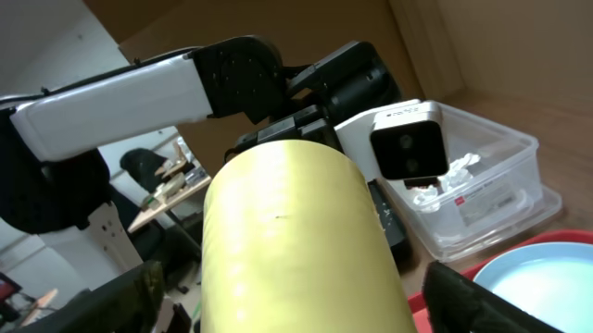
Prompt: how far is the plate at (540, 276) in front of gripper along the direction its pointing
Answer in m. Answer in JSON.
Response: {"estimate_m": 0.190}

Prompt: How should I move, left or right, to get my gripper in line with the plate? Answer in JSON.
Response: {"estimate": "right"}

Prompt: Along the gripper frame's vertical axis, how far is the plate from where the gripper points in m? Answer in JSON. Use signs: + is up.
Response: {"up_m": -0.188}

